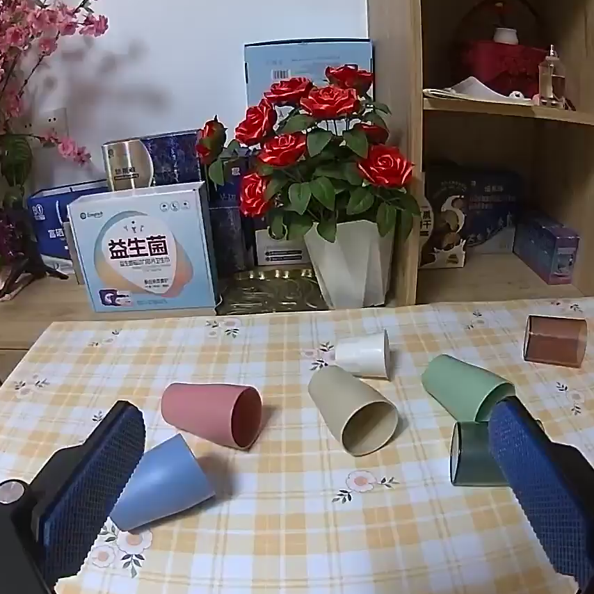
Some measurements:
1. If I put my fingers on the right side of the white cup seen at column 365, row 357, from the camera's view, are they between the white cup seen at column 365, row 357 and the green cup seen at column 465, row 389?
yes
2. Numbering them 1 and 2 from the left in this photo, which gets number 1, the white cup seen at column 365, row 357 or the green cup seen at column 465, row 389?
the white cup
